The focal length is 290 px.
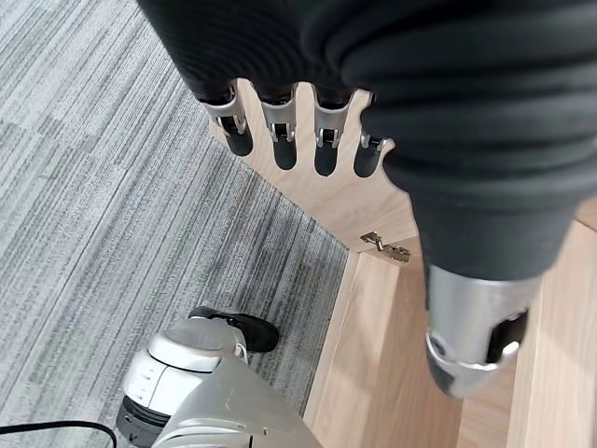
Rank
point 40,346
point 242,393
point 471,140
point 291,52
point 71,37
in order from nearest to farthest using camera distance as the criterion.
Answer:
point 471,140
point 291,52
point 242,393
point 40,346
point 71,37

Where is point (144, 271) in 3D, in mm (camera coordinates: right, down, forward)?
(-316, 61, 577)

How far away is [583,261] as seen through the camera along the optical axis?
12.29 inches

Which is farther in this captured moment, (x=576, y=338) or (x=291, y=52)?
(x=576, y=338)

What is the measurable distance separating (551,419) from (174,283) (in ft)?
1.940

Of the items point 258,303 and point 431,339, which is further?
point 258,303

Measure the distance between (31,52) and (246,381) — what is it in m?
0.792

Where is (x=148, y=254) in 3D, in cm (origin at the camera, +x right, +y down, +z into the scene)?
(-31.0, 2.9, 58.5)

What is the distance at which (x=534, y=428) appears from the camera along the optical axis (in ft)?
0.839

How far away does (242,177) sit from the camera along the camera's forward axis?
2.199ft

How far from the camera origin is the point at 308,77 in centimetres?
7.9

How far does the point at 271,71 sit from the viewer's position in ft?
0.254

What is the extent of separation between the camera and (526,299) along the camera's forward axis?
0.066 m

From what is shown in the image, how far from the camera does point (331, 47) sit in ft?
0.192

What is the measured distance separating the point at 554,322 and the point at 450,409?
47.4 cm

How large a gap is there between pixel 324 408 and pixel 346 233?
35.3cm

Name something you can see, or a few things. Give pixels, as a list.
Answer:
- grey carpet [111, 187]

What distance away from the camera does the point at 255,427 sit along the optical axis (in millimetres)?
159
